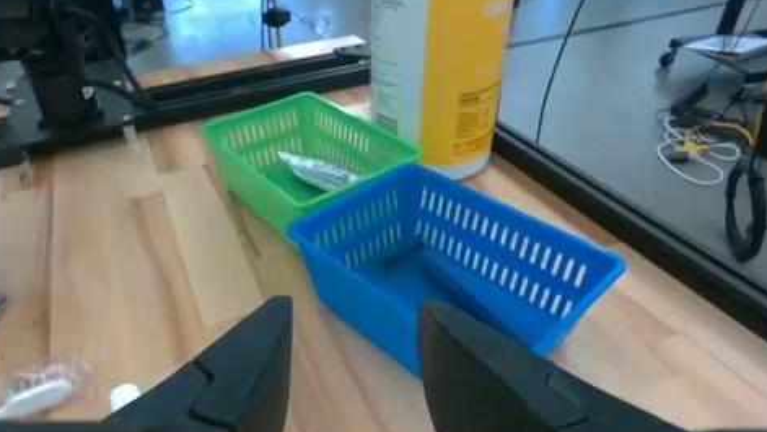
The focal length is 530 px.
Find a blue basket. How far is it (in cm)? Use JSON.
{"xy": [458, 273], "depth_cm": 35.3}
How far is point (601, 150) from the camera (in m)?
2.07
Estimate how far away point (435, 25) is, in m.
0.37
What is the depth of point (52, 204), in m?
0.45
